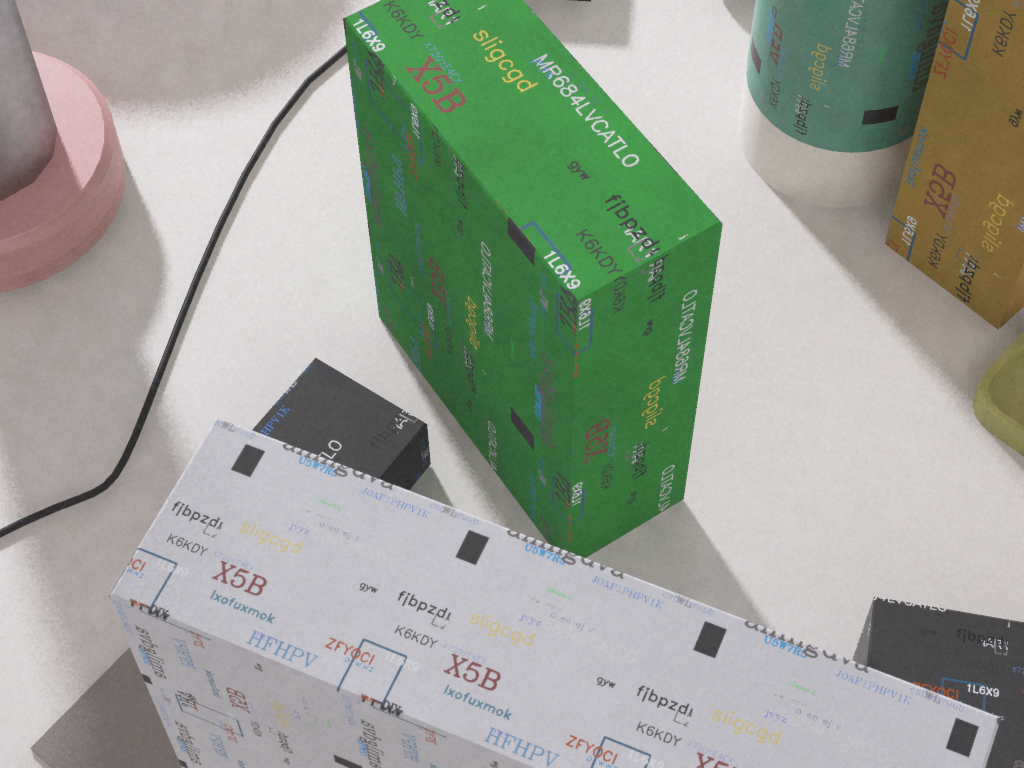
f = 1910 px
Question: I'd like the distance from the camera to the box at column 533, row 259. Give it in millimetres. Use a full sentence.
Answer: Seen from the camera, the box at column 533, row 259 lies at a depth of 629 mm.

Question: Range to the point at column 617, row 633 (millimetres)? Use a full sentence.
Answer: The estimated depth of the point at column 617, row 633 from the camera is 424 mm.

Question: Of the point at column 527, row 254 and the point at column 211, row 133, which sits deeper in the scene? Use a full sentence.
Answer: Between the point at column 527, row 254 and the point at column 211, row 133, the greater distance from the camera belongs to the point at column 211, row 133.

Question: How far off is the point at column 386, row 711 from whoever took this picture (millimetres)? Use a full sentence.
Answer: From the viewpoint of this photo, the point at column 386, row 711 is 415 mm away.

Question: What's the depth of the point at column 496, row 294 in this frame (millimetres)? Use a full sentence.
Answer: Along the camera's viewing axis, the point at column 496, row 294 is 681 mm out.

